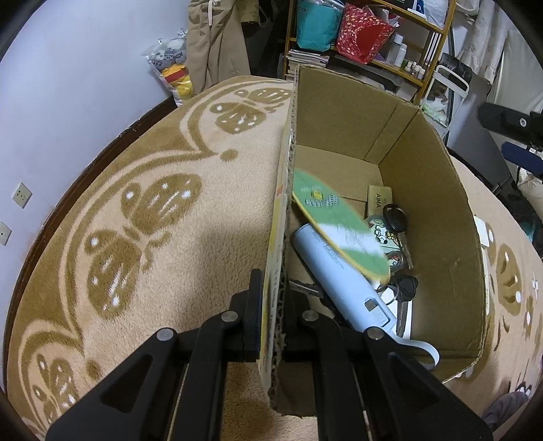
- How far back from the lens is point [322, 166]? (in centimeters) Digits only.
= 23.4
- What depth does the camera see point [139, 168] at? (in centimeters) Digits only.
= 24.6
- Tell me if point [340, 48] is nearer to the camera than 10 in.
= No
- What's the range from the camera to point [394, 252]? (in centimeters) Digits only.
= 16.8
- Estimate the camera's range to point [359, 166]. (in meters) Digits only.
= 0.244
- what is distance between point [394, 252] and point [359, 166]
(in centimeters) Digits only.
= 12.5
